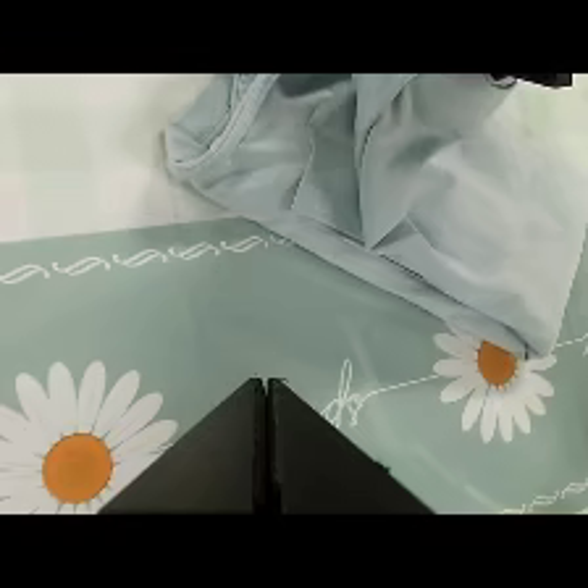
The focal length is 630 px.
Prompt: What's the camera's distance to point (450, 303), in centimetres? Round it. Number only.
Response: 47

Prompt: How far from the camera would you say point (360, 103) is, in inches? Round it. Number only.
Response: 17

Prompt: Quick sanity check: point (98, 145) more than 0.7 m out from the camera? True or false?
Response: false

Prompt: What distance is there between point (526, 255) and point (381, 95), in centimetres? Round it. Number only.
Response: 19

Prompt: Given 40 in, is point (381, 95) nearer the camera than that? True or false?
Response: true

